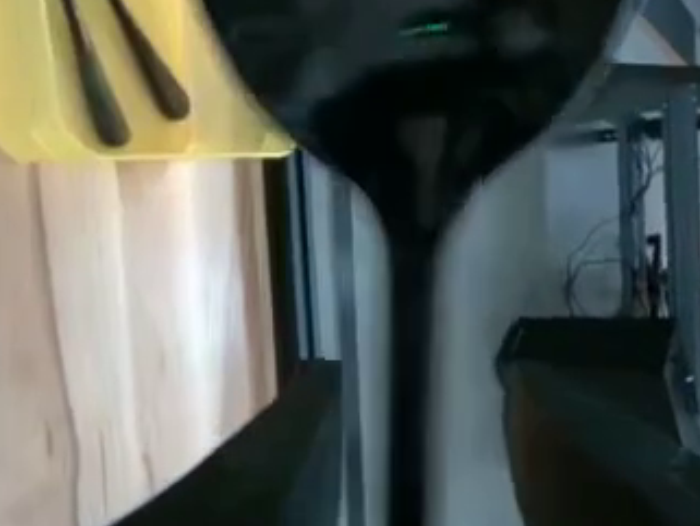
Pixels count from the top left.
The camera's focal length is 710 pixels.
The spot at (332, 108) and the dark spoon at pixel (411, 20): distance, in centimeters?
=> 1.7 centimeters
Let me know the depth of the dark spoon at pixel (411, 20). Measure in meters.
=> 0.106 meters
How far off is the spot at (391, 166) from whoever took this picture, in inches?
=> 4.3 inches
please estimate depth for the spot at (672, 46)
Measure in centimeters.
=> 361.5 centimeters
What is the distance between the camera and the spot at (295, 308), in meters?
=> 0.407 meters
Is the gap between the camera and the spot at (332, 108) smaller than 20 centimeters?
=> Yes
